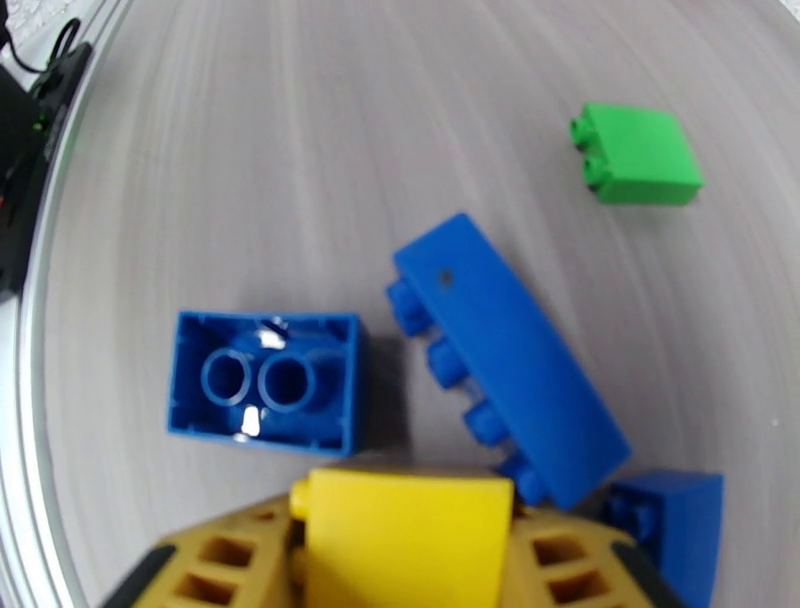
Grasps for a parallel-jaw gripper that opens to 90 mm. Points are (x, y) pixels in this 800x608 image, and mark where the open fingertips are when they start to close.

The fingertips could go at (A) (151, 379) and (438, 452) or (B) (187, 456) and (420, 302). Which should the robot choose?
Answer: A

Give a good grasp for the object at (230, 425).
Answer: [[273, 485], [288, 288]]

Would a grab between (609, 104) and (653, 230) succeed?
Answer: Yes

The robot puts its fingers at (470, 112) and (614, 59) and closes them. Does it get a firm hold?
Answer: No

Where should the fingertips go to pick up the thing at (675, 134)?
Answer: [[603, 103], [662, 235]]

